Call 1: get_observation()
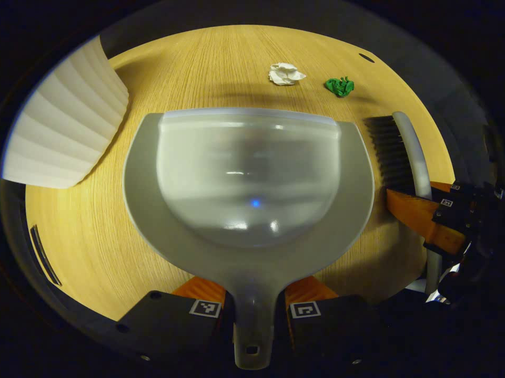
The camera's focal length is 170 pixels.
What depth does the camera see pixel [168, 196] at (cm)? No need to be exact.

~14cm.

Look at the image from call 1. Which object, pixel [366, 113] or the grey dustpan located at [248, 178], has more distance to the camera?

Pixel [366, 113].

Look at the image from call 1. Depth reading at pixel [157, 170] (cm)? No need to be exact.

~14cm.

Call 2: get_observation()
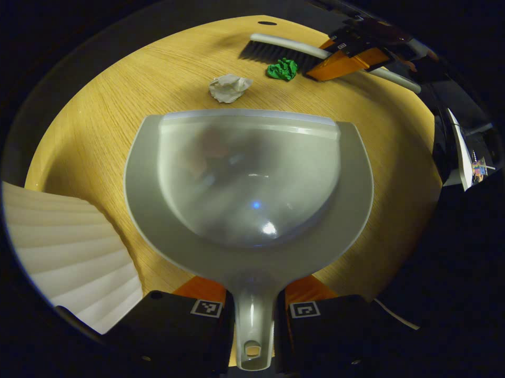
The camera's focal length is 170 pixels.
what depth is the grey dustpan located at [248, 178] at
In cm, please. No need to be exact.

~16cm.

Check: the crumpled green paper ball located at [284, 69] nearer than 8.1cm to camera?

Nope.

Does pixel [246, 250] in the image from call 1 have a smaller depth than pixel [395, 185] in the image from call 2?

Yep.

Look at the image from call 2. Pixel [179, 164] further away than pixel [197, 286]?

Yep.

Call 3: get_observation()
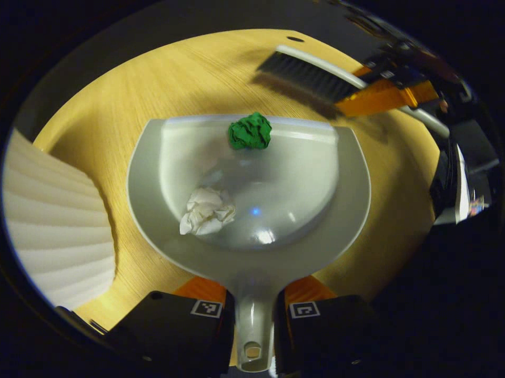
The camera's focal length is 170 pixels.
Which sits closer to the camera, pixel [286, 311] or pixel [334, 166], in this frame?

Pixel [286, 311].

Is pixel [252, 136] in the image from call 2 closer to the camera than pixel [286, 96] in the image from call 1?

Yep.

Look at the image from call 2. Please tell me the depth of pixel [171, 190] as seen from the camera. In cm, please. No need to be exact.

~15cm.

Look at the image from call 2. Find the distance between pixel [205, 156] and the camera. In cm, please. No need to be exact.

~15cm.

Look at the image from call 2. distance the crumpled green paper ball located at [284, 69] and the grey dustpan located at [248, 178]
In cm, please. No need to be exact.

~22cm.

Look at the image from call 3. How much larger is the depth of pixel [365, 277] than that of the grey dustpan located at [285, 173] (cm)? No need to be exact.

~4cm.

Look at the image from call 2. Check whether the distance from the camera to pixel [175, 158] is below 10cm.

Nope.

